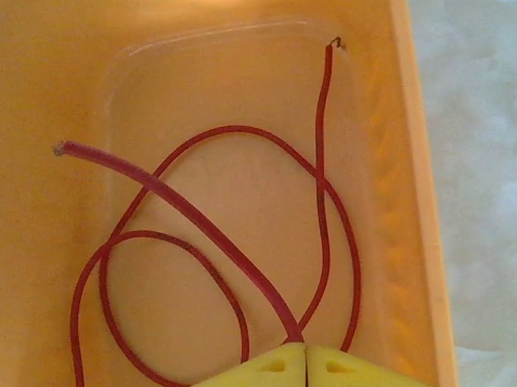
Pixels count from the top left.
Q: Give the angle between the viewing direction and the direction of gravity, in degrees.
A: 16
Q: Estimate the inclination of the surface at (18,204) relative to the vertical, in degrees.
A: 6
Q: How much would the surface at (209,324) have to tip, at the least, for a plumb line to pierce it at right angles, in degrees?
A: 0
